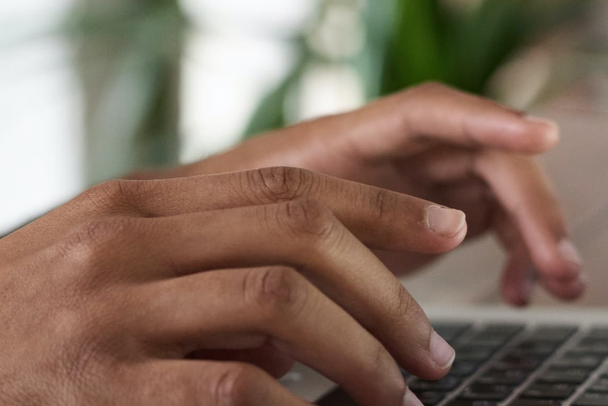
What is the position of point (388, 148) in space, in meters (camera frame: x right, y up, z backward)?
(0.05, 0.03, -0.75)

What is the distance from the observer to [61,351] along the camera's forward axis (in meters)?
0.45

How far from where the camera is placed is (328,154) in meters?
0.76

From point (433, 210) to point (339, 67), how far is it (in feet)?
6.14

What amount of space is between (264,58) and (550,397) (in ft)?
7.96

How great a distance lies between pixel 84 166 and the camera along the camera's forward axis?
9.50 ft

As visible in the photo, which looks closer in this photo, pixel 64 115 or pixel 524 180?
pixel 524 180

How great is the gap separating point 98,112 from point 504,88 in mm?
912

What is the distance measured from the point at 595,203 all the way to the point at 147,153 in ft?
5.23

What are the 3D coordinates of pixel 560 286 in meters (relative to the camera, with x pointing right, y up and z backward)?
(0.14, -0.05, -0.75)

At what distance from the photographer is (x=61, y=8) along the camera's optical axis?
113 inches

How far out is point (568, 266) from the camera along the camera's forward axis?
735 millimetres

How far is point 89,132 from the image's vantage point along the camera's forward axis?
115 inches

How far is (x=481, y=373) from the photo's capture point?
62 centimetres

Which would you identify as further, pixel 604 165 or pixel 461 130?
pixel 604 165

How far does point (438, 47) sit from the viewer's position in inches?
90.4

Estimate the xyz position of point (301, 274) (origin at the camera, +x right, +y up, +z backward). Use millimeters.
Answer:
(-1, -25, -461)

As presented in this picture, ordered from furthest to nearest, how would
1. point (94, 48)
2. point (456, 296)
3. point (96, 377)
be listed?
point (94, 48) > point (456, 296) > point (96, 377)

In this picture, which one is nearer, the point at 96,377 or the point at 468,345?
the point at 96,377

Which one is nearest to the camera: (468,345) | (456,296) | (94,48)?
(468,345)

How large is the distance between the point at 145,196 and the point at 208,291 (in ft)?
0.26

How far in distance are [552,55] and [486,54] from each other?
406mm

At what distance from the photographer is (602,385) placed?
0.59m
